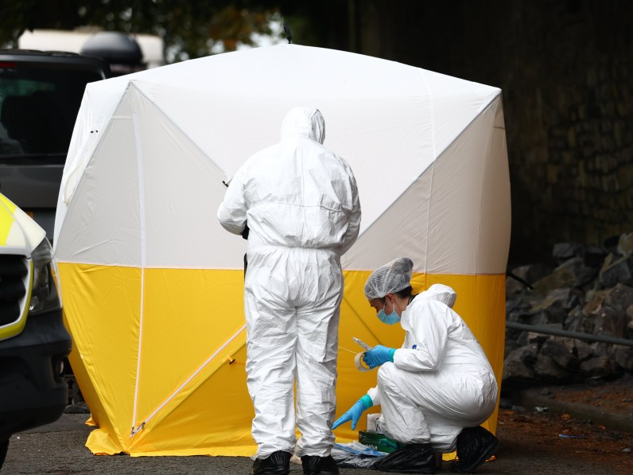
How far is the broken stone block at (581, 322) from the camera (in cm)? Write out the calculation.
Edges: (564, 326), (595, 326)
Actual size ~ 26.6 cm
Size in pixels = 595 - 564 = 31 px
Focal length ~ 2450 px
Distance from the camera = focal length * actual size / size in pixels = 2450 * 26.6 / 31 = 2102.3 cm
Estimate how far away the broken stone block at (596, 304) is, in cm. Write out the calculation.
Edges: (600, 290), (590, 315)
Actual size ~ 23.0 cm
Size in pixels = sqrt((600 - 590)**2 + (315 - 290)**2) = 27 px
Distance from the camera = focal length * actual size / size in pixels = 2450 * 23.0 / 27 = 2087.0 cm
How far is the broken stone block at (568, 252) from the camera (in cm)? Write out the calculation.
Edges: (552, 253), (584, 249)
Actual size ~ 34.6 cm
Size in pixels = sqrt((584 - 552)**2 + (253 - 249)**2) = 32 px
Distance from the camera = focal length * actual size / size in pixels = 2450 * 34.6 / 32 = 2649.1 cm
